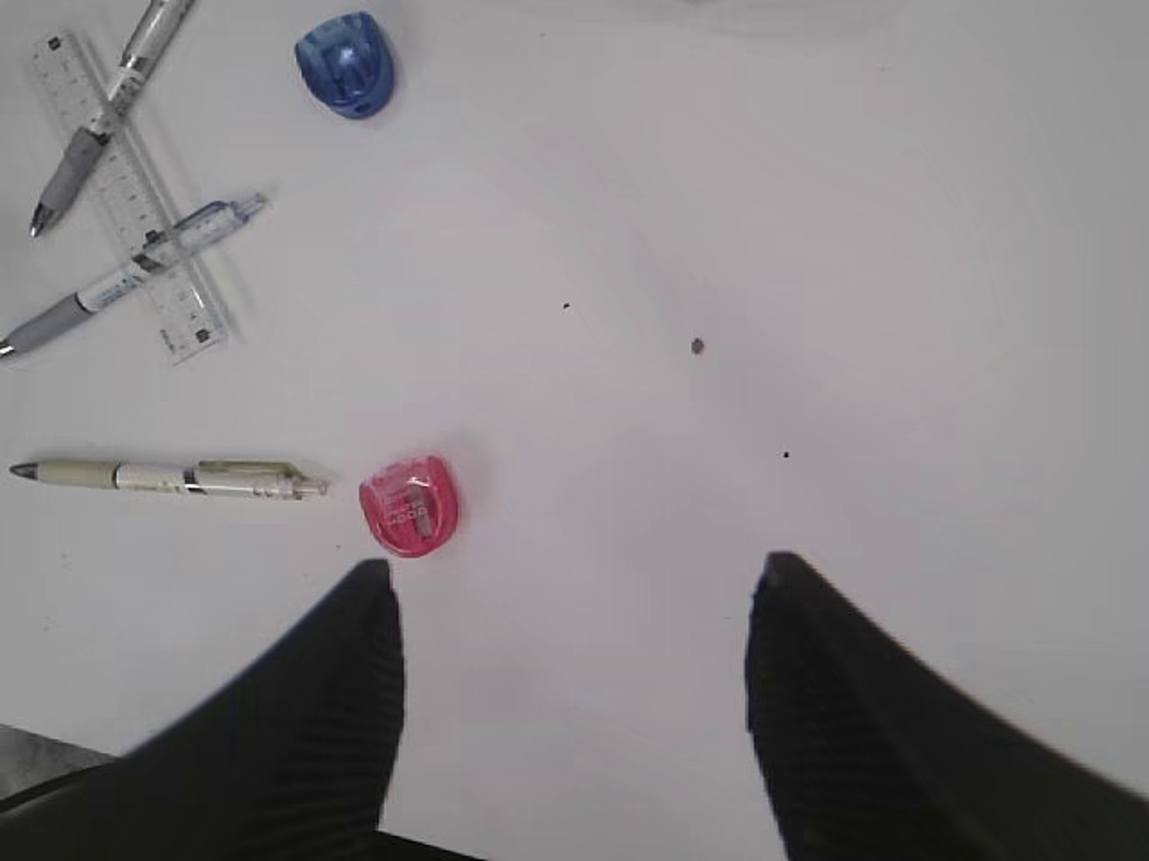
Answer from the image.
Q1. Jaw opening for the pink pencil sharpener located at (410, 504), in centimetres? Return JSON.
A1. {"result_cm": 4.0}

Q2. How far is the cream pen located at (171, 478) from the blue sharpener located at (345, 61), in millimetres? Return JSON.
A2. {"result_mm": 197}

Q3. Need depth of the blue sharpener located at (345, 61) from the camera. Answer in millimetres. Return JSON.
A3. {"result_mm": 377}

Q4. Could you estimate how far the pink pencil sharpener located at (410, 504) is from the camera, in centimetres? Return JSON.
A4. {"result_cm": 37.1}

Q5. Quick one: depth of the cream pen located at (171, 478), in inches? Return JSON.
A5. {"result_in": 15.5}

